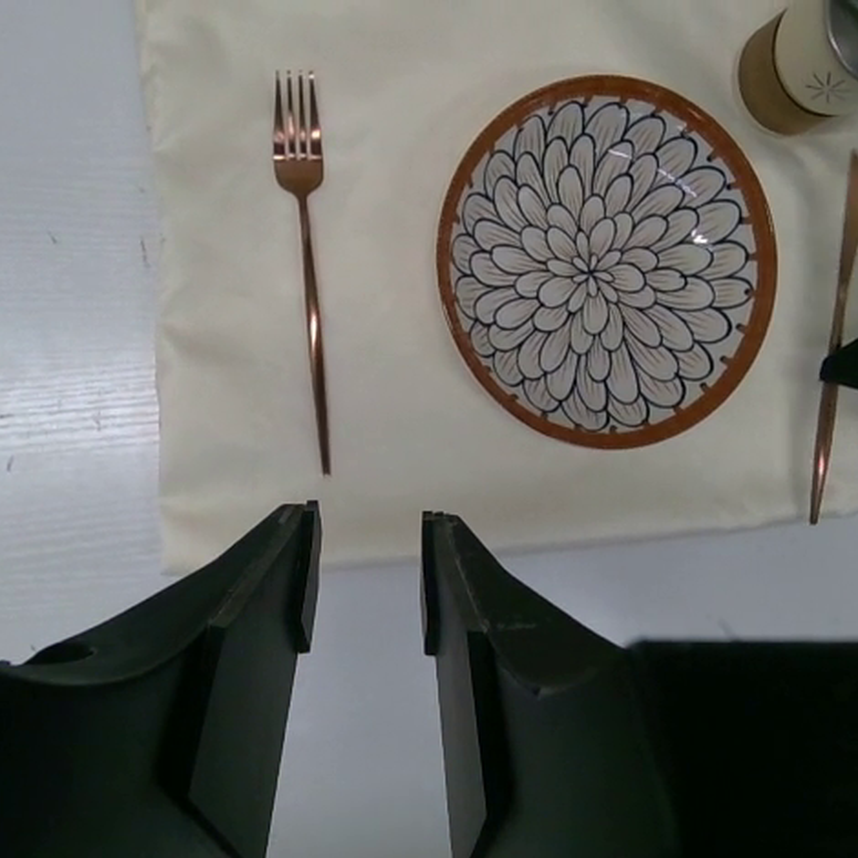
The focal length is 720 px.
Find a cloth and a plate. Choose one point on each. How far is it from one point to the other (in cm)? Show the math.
Cloth: at (417, 73), depth: about 39.6 cm
Plate: at (606, 238), depth: about 42.4 cm
Difference across the image: about 14.1 cm
Depth difference = 42.4 - 39.6 = 2.8 cm
Straight-line distance = sqrt(difference across the image^2 + depth difference^2) = sqrt(14.1^2 + 2.8^2) = 14.4 cm
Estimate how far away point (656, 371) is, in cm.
43.0
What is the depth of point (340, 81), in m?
0.388
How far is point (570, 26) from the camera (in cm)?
40.9
